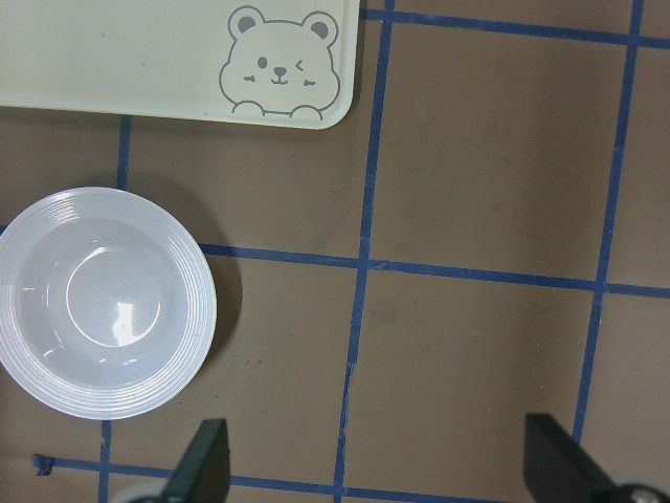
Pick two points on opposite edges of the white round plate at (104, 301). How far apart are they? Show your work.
True span ≈ 22.3 cm
Edges: (108, 188), (108, 419)
Apparent span = 419 − 188 = 231 px
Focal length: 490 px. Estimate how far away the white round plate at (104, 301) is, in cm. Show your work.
Depth = focal length × true span / apparent span = 490 × 22.3 / 231 = 47.3 cm
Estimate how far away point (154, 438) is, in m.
0.51
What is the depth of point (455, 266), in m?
0.49
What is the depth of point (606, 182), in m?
0.48
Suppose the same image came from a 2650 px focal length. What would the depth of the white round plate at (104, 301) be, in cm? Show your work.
Depth = focal length × true span / apparent span = 2650 × 22.3 / 231 = 255.8 cm
